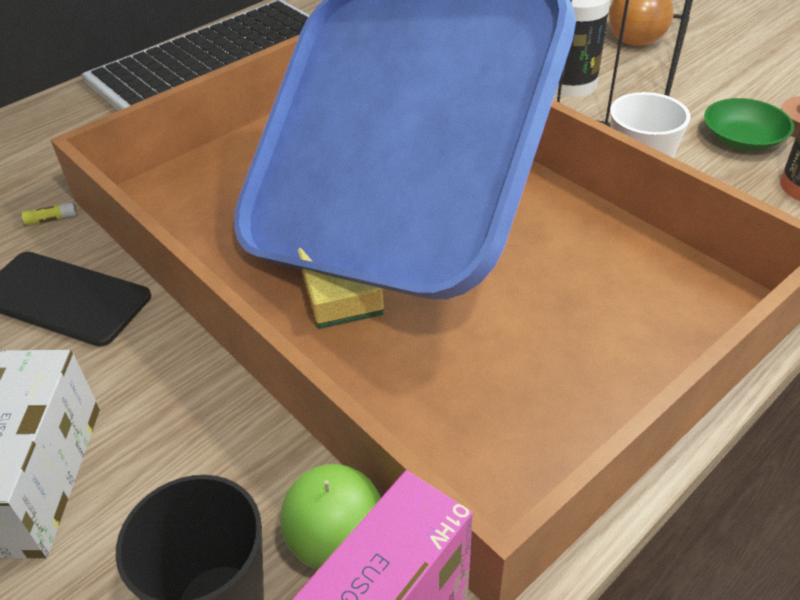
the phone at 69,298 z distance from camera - 723 mm
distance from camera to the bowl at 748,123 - 894 mm
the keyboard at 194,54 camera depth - 1021 mm
